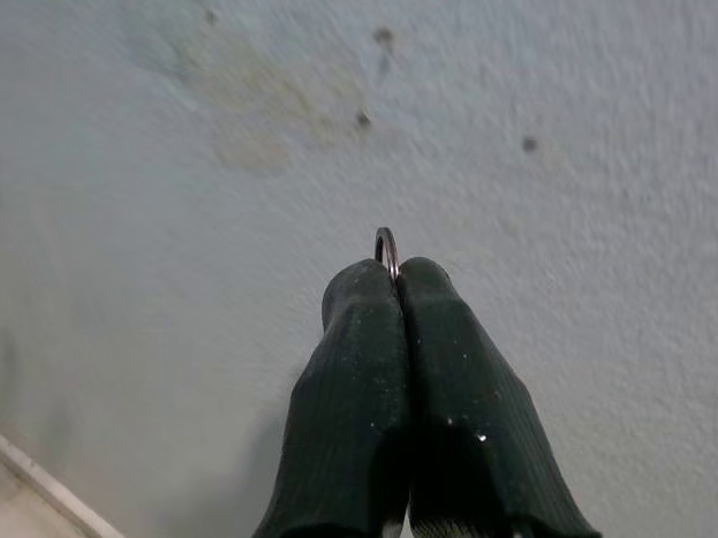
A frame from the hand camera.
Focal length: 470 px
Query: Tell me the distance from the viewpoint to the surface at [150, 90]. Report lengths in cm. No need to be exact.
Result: about 20 centimetres
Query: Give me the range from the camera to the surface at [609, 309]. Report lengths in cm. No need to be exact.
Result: about 14 centimetres
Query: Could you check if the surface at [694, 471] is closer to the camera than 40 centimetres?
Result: yes
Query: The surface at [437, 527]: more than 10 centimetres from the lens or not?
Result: no
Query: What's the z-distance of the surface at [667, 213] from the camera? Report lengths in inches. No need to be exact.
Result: about 5 inches
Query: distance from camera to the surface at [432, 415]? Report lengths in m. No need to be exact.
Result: about 0.06 metres
